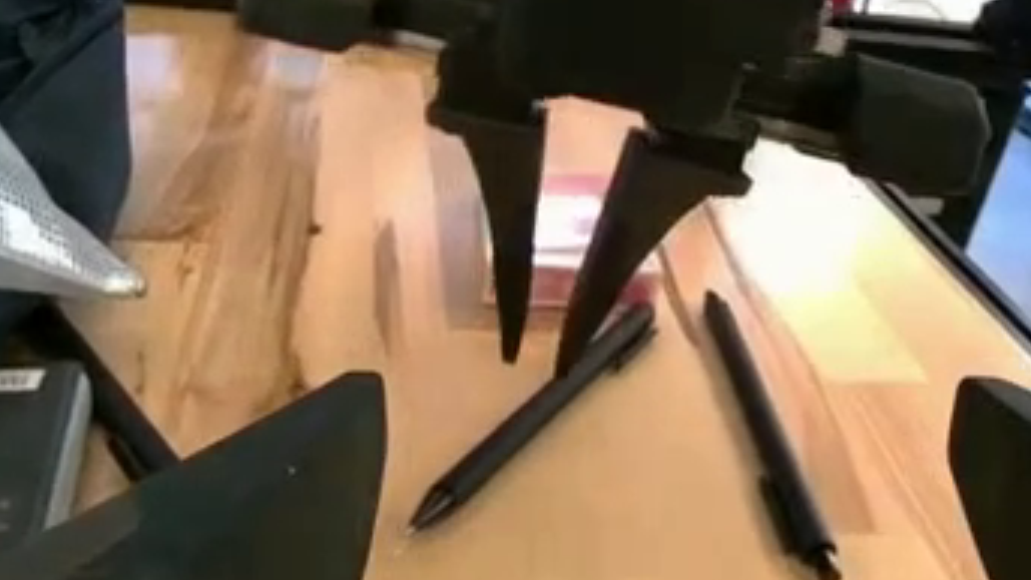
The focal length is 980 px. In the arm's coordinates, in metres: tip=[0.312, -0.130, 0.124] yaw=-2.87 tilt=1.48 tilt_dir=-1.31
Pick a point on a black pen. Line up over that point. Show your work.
Black pen: pixel (506, 452)
Going straight down, the gripper lands: below the image
Gap right in the image: about -0.016 m
Gap up in the image: about 0.148 m
Image right, in the arm's axes = (cos(yaw), sin(yaw)) = (cos(-2.87), sin(-2.87)) = (-0.963, -0.268)
Image up, in the arm's axes = (-sin(yaw), cos(yaw)) = (0.268, -0.963)
Move = gap right * image right + gap up * image up = -0.016 * (-0.963, -0.268) + 0.148 * (0.268, -0.963) = (0.055, -0.138) m
Target = tip + move = (0.312, -0.130) + (0.055, -0.138) = (0.367, -0.268) m
Length of the move = sqrt(0.055^2 + (-0.138)^2) = 0.149 m
Lined up before moving (within 0.02 m)? 0.149 >= 0.02, so no
